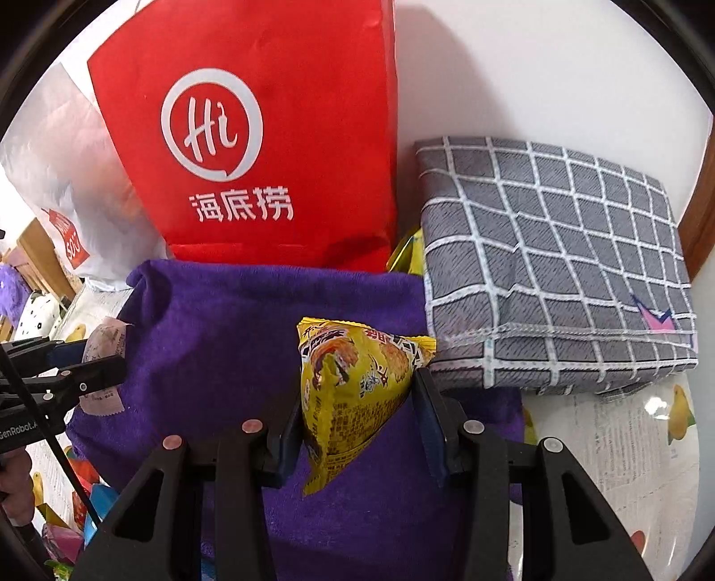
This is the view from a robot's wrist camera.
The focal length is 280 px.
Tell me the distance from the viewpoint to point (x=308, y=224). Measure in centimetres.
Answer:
18.5 centimetres
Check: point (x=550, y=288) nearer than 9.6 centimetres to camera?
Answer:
Nope
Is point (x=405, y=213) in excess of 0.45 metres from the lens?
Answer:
Nope
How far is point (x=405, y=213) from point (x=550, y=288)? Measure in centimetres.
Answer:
13.1 centimetres
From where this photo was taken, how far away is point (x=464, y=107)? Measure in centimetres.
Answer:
19.9 centimetres
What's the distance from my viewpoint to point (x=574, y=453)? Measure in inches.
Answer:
5.2 inches
